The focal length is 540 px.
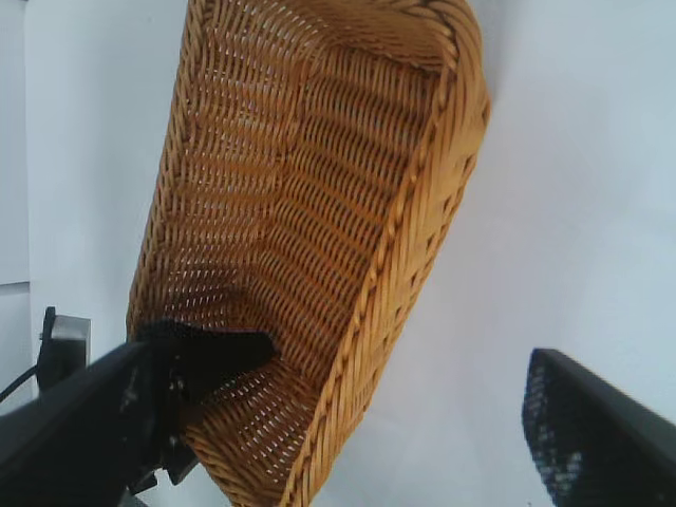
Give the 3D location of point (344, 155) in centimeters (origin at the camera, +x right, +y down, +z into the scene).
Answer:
(-0.1, -5.1, 33.9)

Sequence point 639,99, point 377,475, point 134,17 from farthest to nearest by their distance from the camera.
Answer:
point 134,17 → point 377,475 → point 639,99

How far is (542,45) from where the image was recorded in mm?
270

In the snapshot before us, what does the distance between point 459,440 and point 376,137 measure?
0.179 meters

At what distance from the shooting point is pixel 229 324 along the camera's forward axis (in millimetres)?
399

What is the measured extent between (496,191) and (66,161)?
501 mm

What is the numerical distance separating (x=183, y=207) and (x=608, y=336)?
0.260m

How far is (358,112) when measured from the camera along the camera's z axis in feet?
1.080

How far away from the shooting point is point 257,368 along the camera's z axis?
1.215 feet

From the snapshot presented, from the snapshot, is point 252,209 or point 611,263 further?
point 252,209

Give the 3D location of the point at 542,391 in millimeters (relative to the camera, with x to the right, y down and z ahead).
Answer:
(40, 32, 113)

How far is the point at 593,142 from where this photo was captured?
0.843 feet

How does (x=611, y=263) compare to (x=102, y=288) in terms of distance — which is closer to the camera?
(x=611, y=263)

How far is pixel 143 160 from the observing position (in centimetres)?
50.4

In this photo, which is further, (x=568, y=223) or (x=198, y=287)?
(x=198, y=287)

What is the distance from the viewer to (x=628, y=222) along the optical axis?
0.817 feet

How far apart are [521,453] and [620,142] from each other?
6.35 inches

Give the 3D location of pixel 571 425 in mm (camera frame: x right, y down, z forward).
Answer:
(42, 35, 101)

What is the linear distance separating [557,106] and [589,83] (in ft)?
0.055

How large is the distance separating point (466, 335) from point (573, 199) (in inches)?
3.55

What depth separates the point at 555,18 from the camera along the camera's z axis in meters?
0.266

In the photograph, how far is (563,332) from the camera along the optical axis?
267mm

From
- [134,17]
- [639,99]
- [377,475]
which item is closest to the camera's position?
[639,99]
